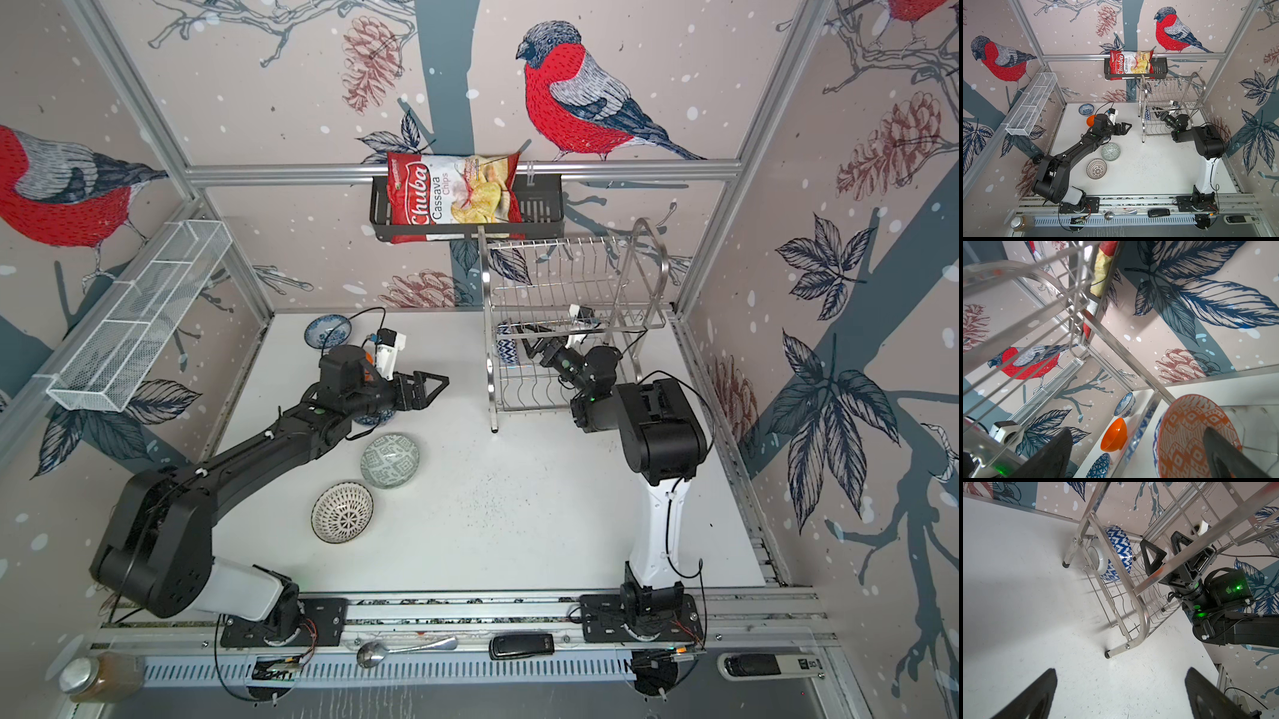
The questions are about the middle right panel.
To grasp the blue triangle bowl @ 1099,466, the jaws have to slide left.
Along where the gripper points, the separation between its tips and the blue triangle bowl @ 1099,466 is 6.5 in.
